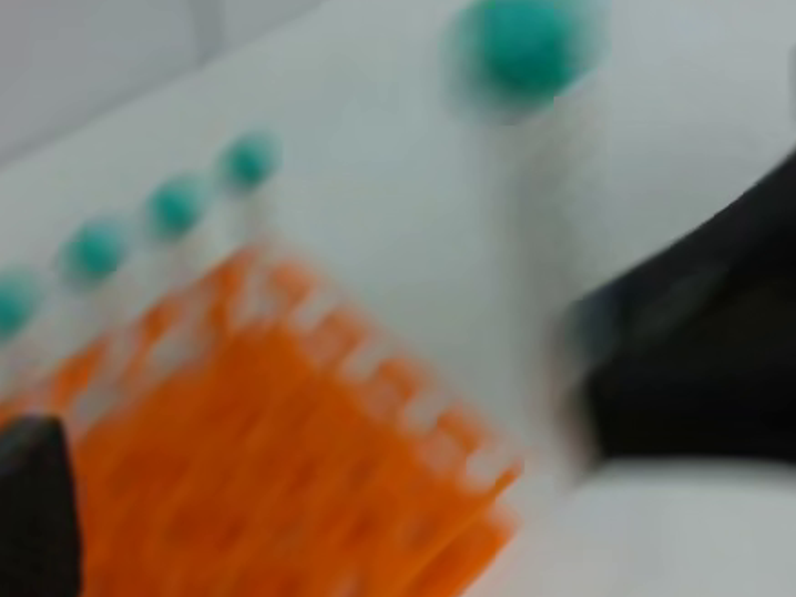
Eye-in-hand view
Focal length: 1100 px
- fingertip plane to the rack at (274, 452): 27 cm
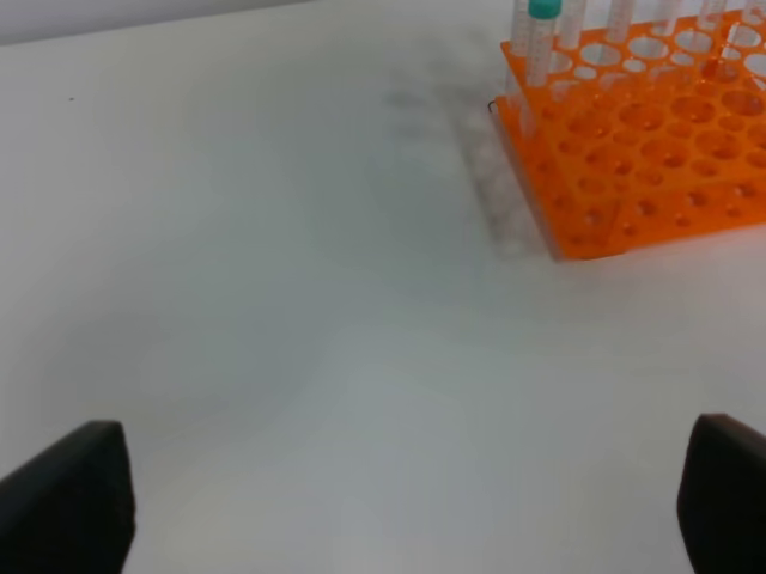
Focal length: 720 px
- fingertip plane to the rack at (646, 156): 35 cm
